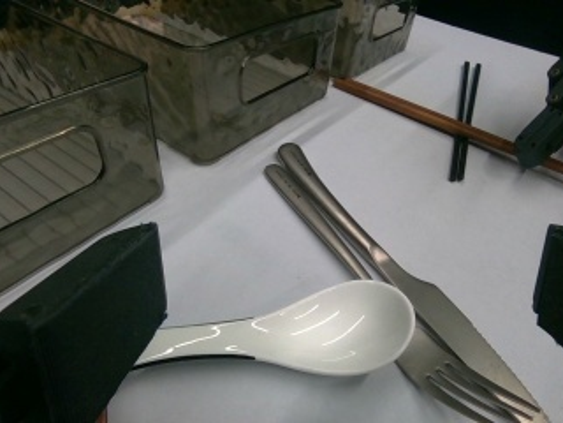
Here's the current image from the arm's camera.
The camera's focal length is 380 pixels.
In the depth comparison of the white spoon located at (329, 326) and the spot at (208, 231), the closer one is the white spoon located at (329, 326).
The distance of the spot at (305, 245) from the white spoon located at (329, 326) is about six centimetres.
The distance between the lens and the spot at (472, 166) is twenty-eight centimetres.
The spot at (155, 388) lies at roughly fifteen centimetres from the camera.
